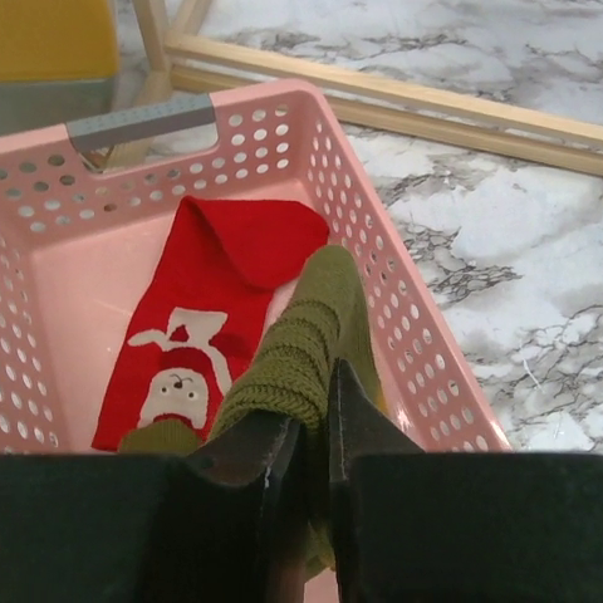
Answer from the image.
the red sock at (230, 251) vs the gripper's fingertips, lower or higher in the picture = higher
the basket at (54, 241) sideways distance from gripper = 18 cm to the left
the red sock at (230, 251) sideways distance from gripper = 6 cm to the left
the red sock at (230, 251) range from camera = 30 cm
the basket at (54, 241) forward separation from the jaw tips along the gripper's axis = 16 cm
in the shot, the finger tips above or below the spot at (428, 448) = above
